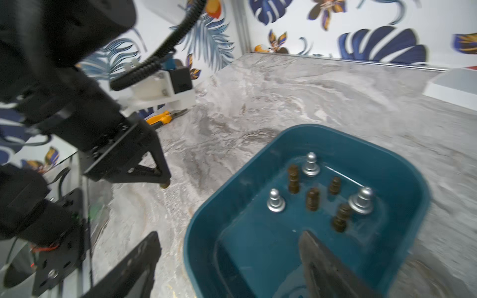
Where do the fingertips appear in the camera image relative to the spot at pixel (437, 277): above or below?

above

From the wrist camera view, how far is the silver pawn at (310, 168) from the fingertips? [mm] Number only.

209

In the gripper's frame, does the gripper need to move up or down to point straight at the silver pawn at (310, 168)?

down

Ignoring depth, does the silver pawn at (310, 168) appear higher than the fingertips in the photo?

yes

